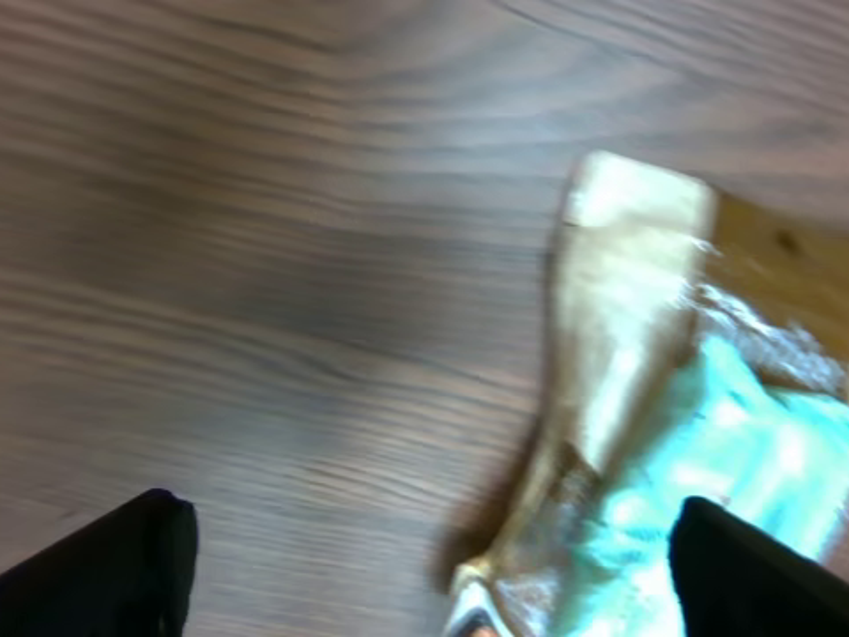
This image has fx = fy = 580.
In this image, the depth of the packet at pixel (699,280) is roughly 20.5 cm.
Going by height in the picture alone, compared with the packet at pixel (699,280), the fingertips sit lower.
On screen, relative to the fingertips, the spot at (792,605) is lower.
